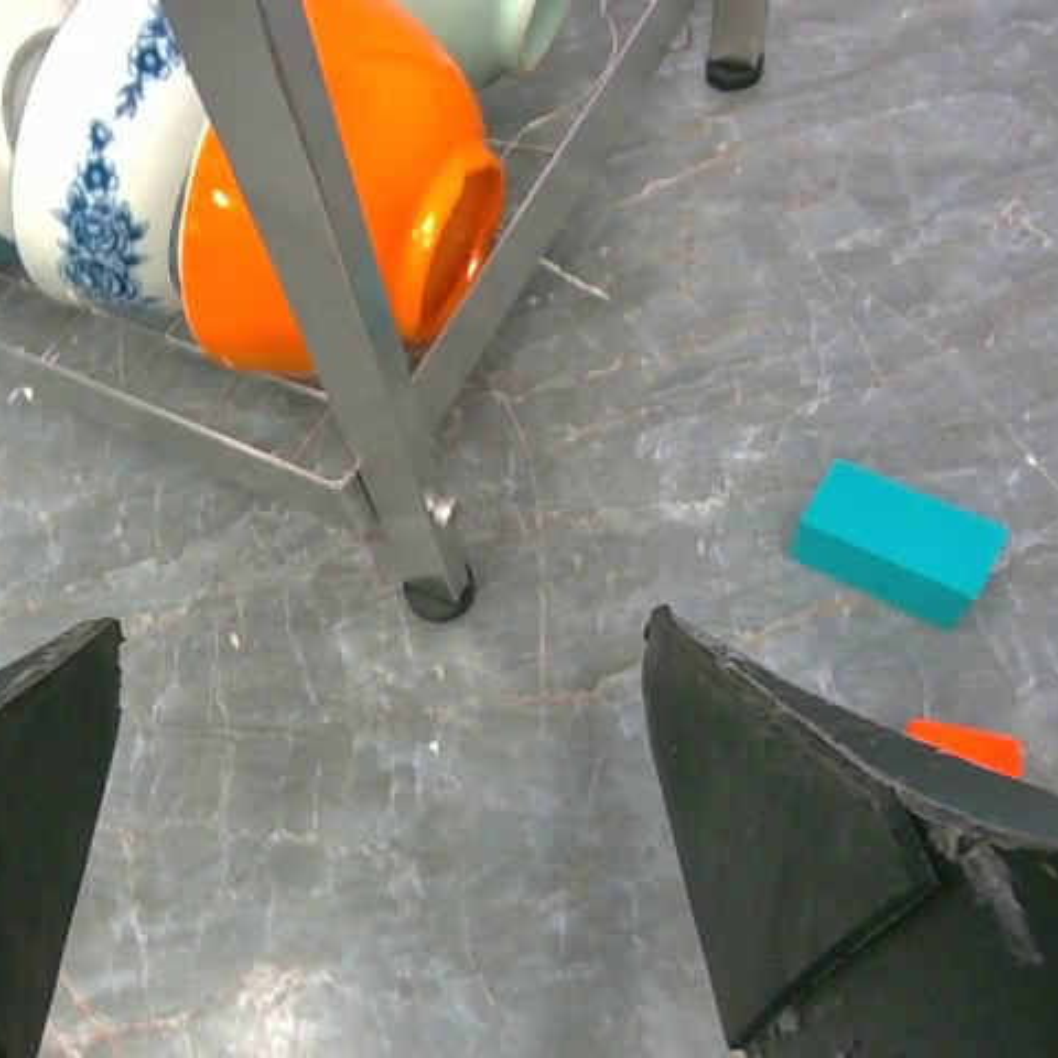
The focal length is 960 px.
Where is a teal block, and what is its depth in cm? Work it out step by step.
Pixel: (891, 541)
Opposite edges: (873, 595), (920, 493)
Span in pixels = √((920 − 873)² + (595 − 493)²) = 112 px
Physical span ≈ 3.2 cm
Depth = focal length × physical span ÷ span in pixels = 960 × 3.2 ÷ 112 = 27.4 cm
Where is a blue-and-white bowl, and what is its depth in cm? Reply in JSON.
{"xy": [111, 122], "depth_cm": 26.6}
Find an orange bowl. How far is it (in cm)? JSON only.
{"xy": [424, 164], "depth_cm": 24.8}
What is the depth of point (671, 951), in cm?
25.5
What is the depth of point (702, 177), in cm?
37.6
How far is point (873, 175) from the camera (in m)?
0.358
